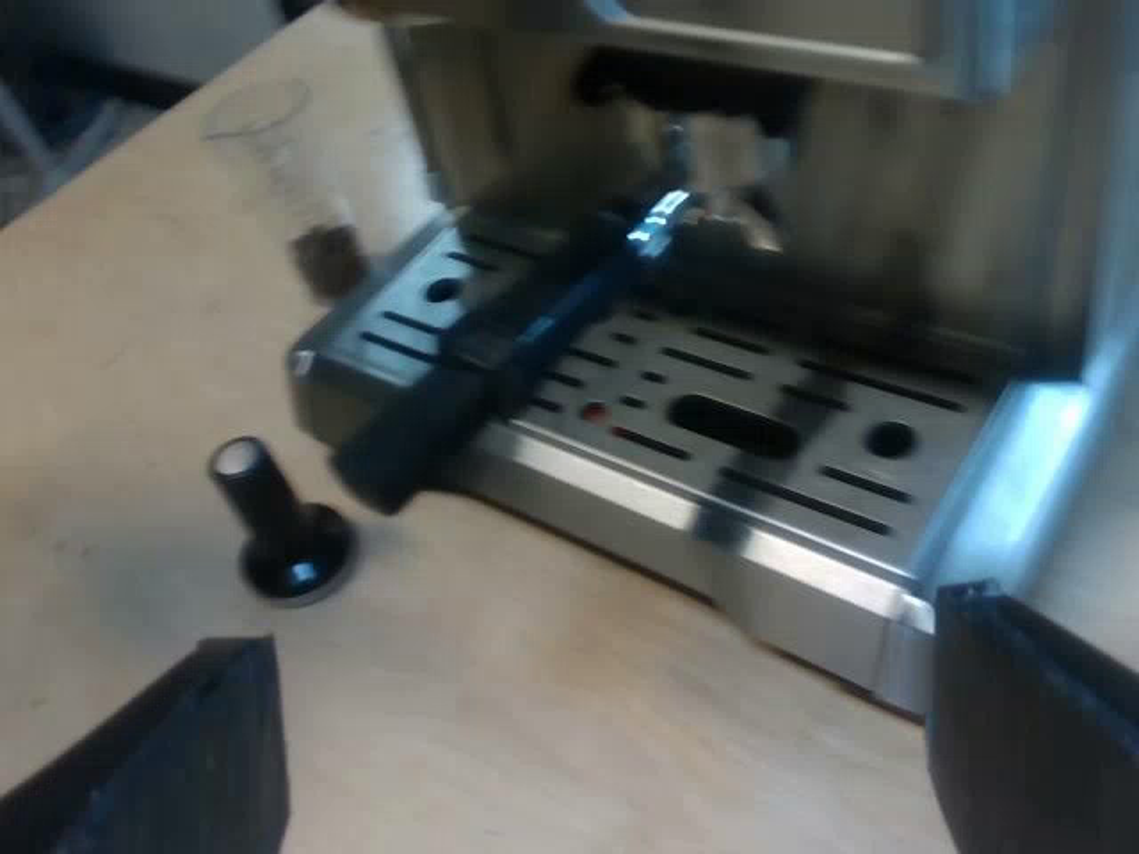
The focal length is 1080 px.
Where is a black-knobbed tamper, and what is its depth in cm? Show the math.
Position in the image: (282, 525)
Endpoints: (208, 470), (333, 584)
Apparent size = sqrt((333 - 208)^2 + (584 - 470)^2) = 169 px
True size ≈ 7.1 cm
Distance = focal length * true size / apparent size = 1080 * 7.1 / 169 = 45.4 cm
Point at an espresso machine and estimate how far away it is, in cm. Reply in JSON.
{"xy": [1050, 249], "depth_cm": 38.0}
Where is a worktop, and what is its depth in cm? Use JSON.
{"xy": [534, 712], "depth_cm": 41.1}
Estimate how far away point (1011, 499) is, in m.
0.376
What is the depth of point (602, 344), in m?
0.464
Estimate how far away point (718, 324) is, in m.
0.459
